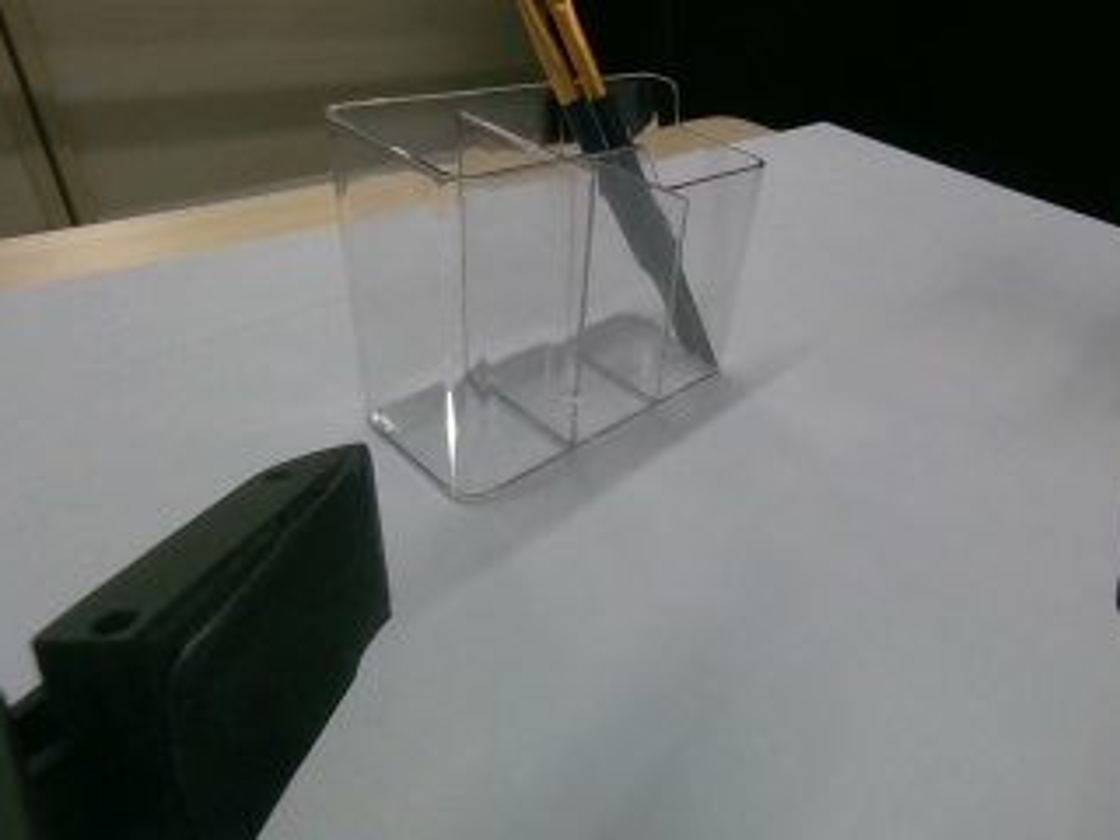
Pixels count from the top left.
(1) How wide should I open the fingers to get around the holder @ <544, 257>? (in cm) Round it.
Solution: 13
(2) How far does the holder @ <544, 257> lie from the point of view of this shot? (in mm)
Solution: 200
